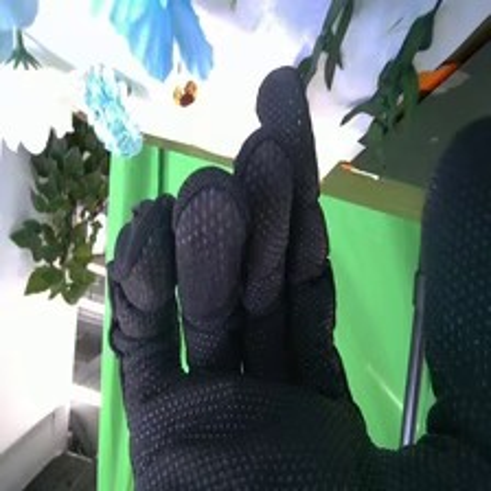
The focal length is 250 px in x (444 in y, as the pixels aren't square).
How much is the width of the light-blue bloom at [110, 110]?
2.6 cm
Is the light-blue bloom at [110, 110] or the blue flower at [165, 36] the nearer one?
The blue flower
